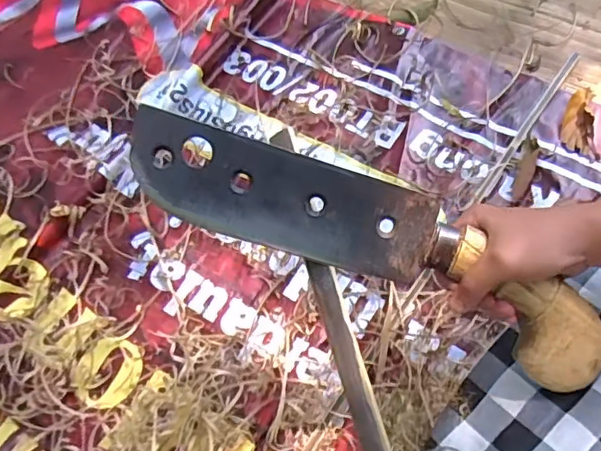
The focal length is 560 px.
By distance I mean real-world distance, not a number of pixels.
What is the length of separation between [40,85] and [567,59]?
812 millimetres

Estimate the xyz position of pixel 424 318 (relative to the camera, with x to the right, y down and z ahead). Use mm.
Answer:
(143, 107, 619)

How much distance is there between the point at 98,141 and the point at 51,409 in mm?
388

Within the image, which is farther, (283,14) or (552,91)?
(283,14)

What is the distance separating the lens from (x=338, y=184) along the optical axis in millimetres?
392

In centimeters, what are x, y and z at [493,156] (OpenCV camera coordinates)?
(25.9, -9.2, 71.5)

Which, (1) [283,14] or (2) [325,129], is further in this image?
(1) [283,14]

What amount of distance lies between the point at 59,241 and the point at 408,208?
21.70 inches

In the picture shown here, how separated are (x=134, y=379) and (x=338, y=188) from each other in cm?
42.9

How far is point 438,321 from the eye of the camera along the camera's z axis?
61.2 centimetres

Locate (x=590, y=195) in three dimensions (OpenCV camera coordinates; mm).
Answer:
(357, -38, 641)

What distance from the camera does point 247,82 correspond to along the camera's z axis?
0.880 m

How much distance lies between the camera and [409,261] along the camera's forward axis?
0.399 m

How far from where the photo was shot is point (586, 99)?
70.9cm

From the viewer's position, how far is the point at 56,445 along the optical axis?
680 mm

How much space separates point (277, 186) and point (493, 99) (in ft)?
1.591

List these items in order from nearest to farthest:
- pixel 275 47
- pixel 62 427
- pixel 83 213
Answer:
1. pixel 62 427
2. pixel 83 213
3. pixel 275 47

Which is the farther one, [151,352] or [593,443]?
[151,352]

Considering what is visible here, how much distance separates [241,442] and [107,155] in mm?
444

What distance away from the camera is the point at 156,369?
688 millimetres

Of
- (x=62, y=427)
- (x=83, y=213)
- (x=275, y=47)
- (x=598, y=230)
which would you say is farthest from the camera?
(x=275, y=47)

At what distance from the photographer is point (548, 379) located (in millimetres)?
406

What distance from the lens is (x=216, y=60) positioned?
2.984ft
